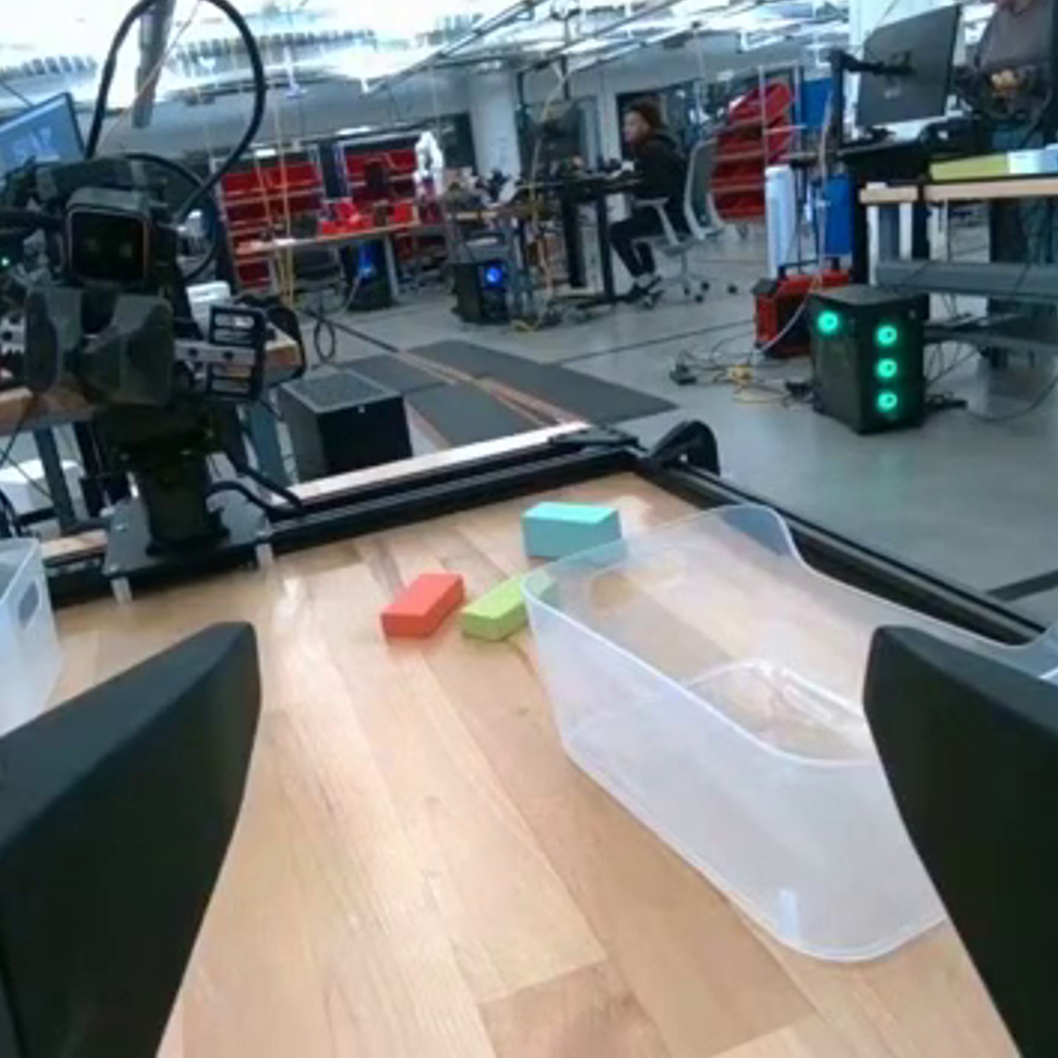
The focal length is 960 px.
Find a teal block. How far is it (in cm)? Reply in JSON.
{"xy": [563, 524], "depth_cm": 63.7}
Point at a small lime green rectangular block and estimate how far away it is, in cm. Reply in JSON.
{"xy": [497, 614], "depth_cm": 54.8}
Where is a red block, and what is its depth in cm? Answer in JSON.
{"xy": [428, 599], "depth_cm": 57.9}
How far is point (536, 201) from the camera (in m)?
5.408
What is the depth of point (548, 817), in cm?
39.0
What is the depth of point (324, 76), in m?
5.123
